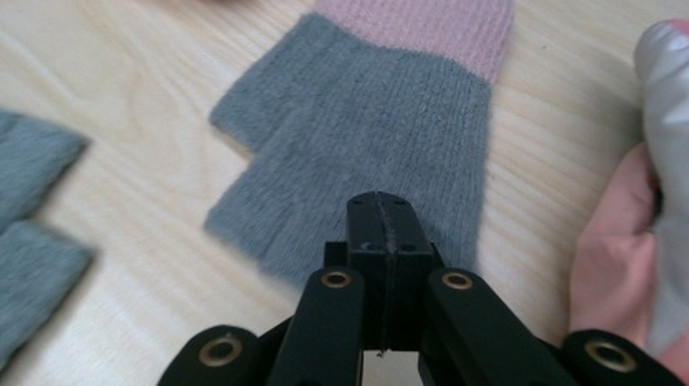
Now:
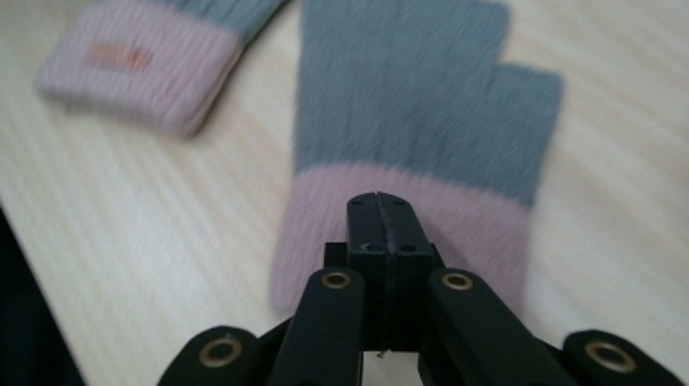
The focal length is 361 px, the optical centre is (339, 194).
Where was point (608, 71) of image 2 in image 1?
hidden
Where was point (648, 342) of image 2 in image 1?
out of view
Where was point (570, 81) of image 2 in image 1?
hidden
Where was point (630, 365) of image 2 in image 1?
on the gripper
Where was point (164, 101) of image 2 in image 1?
out of view
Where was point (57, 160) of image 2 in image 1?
out of view
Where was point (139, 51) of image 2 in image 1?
out of view
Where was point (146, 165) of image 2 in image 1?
out of view
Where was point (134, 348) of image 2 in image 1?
out of view
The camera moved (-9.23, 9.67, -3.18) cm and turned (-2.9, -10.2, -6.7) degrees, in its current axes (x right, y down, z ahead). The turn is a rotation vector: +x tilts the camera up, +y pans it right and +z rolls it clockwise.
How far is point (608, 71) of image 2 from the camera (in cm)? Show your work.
In image 1: hidden, so can't triangulate
Estimated depth ≈ 14.8 cm
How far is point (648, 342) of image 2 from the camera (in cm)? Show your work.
In image 1: out of view, so can't triangulate
Estimated depth ≈ 11.3 cm
